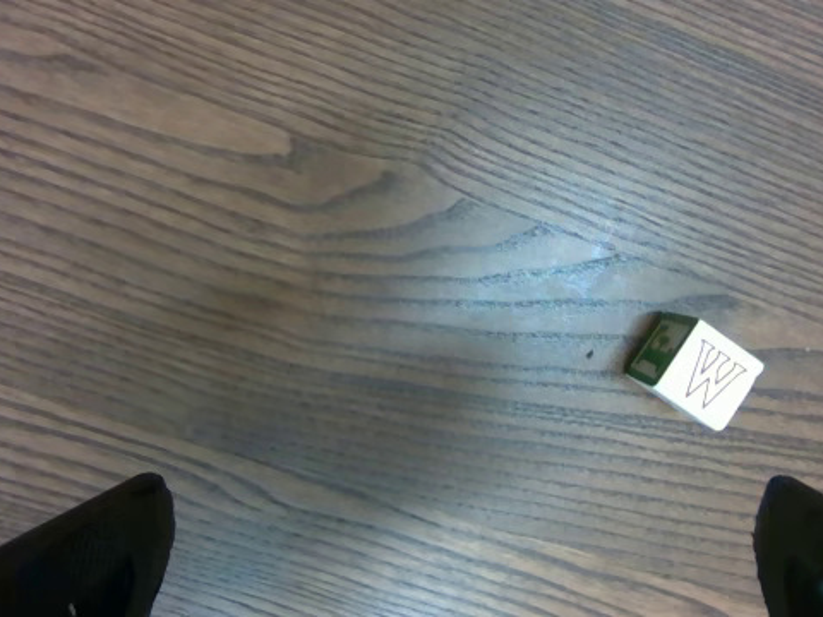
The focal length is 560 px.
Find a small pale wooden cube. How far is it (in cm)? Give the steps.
Location: (696, 369)
Opposite edges: (672, 403), (718, 331)
Size in the image = √((718 - 672)² + (403 - 331)²) = 85 px
Actual size ≈ 3.0 cm
Distance = focal length · actual size / size in the image = 560 · 3.0 / 85 = 19.8 cm
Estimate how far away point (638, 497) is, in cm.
22.8
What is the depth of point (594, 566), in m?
0.229
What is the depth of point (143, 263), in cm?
20.4
